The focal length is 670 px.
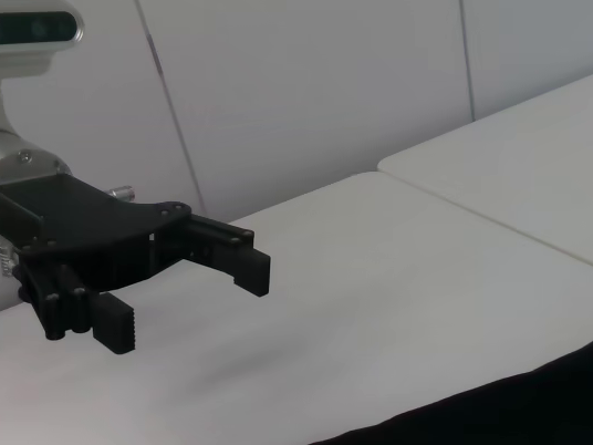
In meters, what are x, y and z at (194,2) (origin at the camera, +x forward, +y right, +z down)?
(0.772, -0.117, -0.251)

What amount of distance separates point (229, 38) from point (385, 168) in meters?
0.249

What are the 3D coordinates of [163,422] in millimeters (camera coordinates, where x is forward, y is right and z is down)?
(498, -99, 148)

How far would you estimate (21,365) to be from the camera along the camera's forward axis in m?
0.622

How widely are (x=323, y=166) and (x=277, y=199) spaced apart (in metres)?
0.077

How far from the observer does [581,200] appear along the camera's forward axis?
653mm

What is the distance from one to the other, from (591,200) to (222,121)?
0.431 meters

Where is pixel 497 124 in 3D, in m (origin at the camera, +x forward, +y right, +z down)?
(0.897, 0.266, -0.130)

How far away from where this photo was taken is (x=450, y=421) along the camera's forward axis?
0.424 meters

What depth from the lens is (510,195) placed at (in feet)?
2.292

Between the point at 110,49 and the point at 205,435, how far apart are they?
0.474 metres

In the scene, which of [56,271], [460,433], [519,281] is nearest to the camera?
[56,271]

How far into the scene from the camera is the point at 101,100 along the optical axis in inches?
30.75

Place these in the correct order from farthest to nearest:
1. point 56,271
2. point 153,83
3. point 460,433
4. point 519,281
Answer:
point 153,83 > point 519,281 > point 460,433 > point 56,271

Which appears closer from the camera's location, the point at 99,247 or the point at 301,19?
the point at 99,247

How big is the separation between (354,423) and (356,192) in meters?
0.398

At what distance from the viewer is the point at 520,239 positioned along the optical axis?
2.018 feet

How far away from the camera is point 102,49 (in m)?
0.760

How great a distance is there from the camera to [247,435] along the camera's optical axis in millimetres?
463

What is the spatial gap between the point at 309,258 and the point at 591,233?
0.262 meters

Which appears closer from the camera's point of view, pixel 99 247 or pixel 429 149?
pixel 99 247

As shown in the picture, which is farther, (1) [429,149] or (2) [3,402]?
(1) [429,149]

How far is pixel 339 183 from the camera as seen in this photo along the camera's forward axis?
2.772 feet
